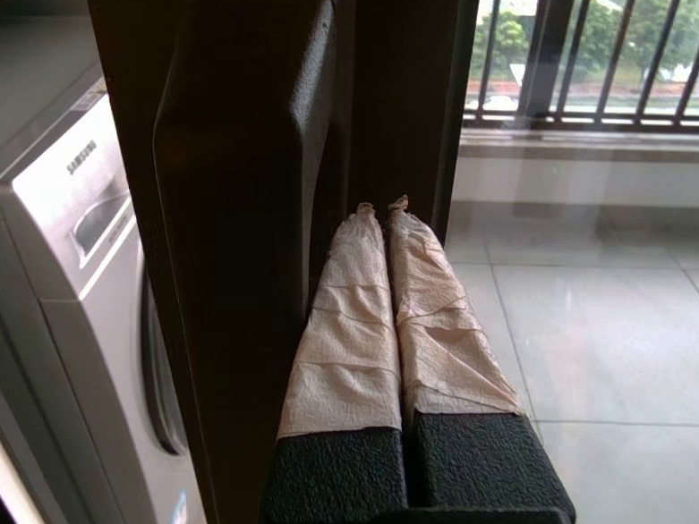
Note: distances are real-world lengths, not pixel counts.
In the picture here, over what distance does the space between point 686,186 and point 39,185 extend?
2.16m

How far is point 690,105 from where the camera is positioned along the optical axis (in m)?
2.09

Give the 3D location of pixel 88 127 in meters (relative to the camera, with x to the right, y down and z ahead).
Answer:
(-0.281, -0.145, 0.619)

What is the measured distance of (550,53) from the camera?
75.88 inches

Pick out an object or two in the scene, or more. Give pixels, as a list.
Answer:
- dark handle (241,111)

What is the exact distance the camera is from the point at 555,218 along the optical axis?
208.1cm

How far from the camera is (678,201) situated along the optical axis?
2122 millimetres

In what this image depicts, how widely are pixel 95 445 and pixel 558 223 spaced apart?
1.76 metres

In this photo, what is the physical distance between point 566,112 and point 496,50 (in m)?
0.33

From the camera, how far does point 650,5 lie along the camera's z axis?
73.43 inches

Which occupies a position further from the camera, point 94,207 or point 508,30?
point 508,30

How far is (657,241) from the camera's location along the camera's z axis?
2.04 metres

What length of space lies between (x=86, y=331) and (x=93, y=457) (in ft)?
0.72

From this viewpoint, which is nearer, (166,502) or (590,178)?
(166,502)

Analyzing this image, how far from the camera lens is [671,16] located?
6.205 ft

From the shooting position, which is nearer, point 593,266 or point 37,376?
point 37,376

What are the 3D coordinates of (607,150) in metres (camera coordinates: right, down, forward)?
(0.866, -0.375, 1.985)

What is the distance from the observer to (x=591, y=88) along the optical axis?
2020mm
